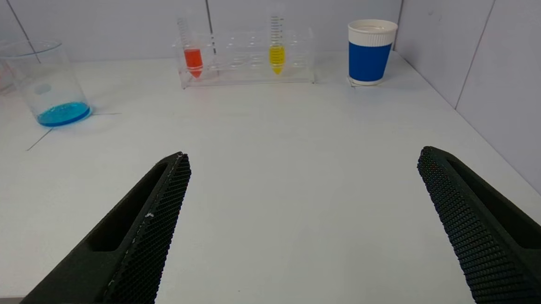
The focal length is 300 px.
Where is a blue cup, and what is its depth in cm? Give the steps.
Position in the image: (373, 33)
Edges: (373, 19), (373, 84)
Size in the image = 84 - 19 = 65 px
Physical size: about 10.8 cm
Depth = focal length * physical size / size in the image = 300 * 10.8 / 65 = 49.8 cm
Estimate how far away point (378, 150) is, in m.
0.367
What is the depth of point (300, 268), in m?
0.242
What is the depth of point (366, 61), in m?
0.488
